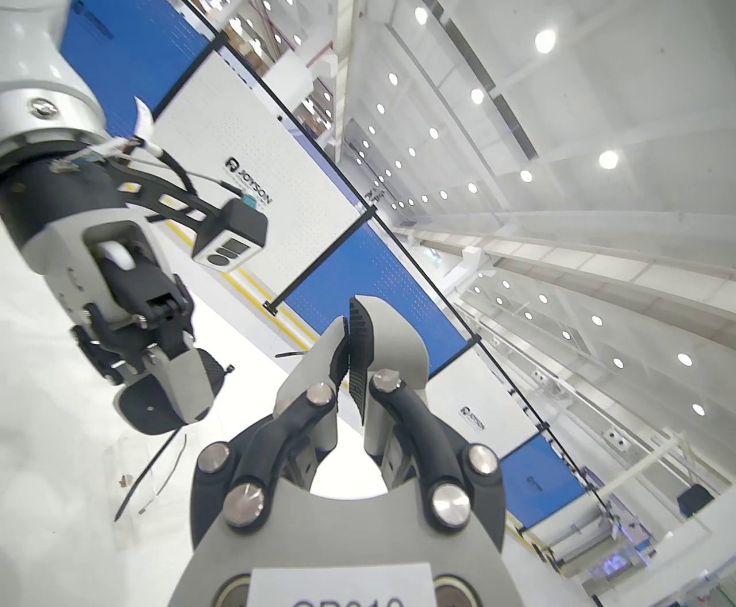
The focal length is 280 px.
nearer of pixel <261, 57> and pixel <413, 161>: pixel <261, 57>
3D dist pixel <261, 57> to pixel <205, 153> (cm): 519
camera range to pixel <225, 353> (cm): 49
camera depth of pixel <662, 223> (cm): 294
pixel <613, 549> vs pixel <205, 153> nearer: pixel <205, 153>
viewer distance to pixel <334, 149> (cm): 614
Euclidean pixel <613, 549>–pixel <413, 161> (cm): 722
